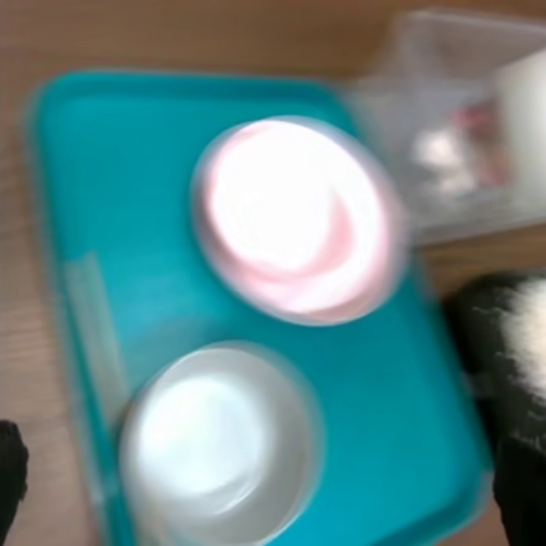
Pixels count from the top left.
the bowl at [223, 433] left/right of gripper: left
the plates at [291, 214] left or right of hand: right
axial distance tip to the plates: 0.335 m
